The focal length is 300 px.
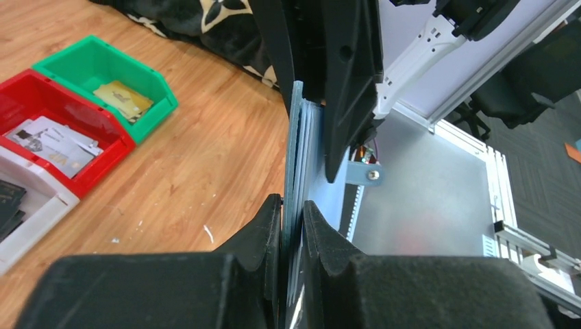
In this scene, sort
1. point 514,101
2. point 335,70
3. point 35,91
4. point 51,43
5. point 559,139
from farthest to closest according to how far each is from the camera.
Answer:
point 559,139 > point 514,101 > point 51,43 > point 35,91 > point 335,70

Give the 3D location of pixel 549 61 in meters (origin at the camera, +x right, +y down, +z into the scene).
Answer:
(1.743, -0.730, 2.010)

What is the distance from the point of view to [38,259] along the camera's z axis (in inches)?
15.44

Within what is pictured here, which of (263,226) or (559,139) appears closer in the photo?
(263,226)

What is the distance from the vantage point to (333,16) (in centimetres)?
16.2

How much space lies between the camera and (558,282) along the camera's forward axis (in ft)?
2.41

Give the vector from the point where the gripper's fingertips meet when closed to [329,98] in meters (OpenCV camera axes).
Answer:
(0.021, -0.061, 0.031)

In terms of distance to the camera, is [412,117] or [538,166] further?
[538,166]

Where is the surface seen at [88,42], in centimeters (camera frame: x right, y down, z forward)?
(-36.2, -21.7, 50.9)

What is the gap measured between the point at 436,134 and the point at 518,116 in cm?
164.0

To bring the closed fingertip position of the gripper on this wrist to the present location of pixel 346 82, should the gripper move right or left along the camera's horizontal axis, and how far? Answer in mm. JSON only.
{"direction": "right", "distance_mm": 31}

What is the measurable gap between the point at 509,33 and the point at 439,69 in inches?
6.35

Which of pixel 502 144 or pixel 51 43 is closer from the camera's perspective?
pixel 51 43

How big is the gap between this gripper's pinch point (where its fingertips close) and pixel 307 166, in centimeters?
2.0

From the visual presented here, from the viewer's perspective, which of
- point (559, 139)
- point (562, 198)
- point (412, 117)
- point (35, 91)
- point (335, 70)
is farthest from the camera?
point (559, 139)

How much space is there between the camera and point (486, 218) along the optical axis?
2.529ft

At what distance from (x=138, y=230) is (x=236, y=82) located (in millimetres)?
396

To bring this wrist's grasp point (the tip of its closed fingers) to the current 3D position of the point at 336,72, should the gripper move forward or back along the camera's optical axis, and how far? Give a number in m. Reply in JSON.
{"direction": "forward", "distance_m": 0.026}

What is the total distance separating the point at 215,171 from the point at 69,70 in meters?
0.30

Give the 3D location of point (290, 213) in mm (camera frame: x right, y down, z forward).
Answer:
(-2, 20, 127)

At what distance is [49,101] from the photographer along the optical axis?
47.0cm

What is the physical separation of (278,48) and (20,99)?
19.52 inches

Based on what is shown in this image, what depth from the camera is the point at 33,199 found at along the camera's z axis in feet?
1.38

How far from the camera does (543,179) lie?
104.36 inches

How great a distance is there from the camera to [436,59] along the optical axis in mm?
489

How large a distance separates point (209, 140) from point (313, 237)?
52.9 centimetres

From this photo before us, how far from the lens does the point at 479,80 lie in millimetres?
766
